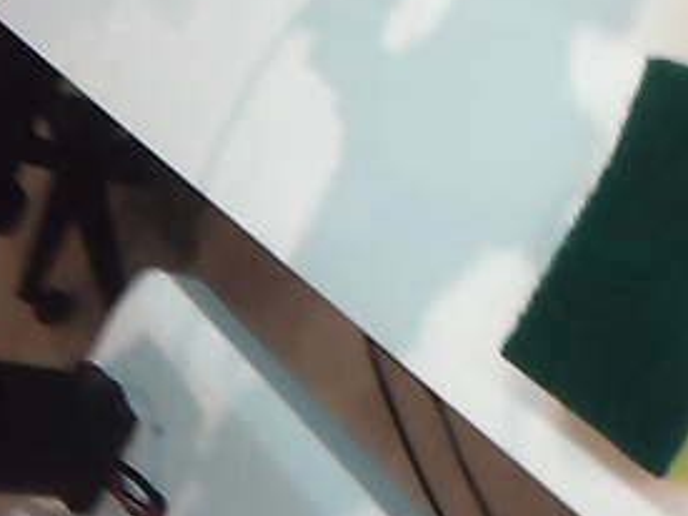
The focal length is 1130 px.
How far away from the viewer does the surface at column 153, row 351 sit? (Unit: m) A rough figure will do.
Approximately 0.55 m
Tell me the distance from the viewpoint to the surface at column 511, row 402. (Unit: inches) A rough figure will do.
Approximately 15 in
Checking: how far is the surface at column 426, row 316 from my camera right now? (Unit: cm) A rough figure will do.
Approximately 41 cm
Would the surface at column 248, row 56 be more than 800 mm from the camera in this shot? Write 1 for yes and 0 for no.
0
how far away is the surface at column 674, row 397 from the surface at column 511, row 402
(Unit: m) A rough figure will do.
Approximately 0.09 m
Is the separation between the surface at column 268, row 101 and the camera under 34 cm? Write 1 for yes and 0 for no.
0
